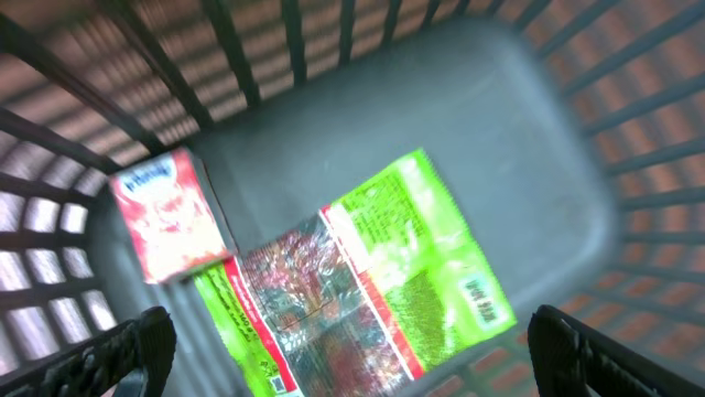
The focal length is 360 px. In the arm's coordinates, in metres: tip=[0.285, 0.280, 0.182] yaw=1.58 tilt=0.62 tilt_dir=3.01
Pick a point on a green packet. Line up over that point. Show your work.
Green packet: pixel (348, 304)
Going straight down, the gripper lands at: (329, 285)
Offset right in the image ≈ 0.013 m
Offset up in the image ≈ -0.012 m
Image right, in the arm's axes = (cos(yaw), sin(yaw)) = (cos(1.58), sin(1.58)) = (-0.009, 1.000)
Image up, in the arm's axes = (-sin(yaw), cos(yaw)) = (-1.000, -0.009)
Move = offset right · image right + offset up · image up = 0.013 · (-0.009, 1.000) + (-0.012) · (-1.000, -0.009) = (0.012, 0.013) m
Target = tip + move = (0.285, 0.280) + (0.012, 0.013) = (0.297, 0.293) m
Distance to move = √(0.012² + 0.013²) = 0.018 m
Lined up already (within 0.02 m)? 0.018 < 0.02, so yes
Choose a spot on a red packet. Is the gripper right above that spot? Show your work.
Red packet: pixel (180, 237)
Going straight down, the gripper lands at: (329, 285)
Offset right in the image ≈ -0.094 m
Offset up in the image ≈ 0.029 m
Image right, in the arm's axes = (cos(yaw), sin(yaw)) = (cos(1.58), sin(1.58)) = (-0.009, 1.000)
Image up, in the arm's axes = (-sin(yaw), cos(yaw)) = (-1.000, -0.009)
Move = offset right · image right + offset up · image up = -0.094 · (-0.009, 1.000) + 0.029 · (-1.000, -0.009) = (-0.028, -0.094) m
Target = tip + move = (0.285, 0.280) + (-0.028, -0.094) = (0.257, 0.186) m
Distance to move = √((-0.028)² + (-0.094)²) = 0.098 m
Lined up (within 0.02 m)? 0.098 ≥ 0.02, so no
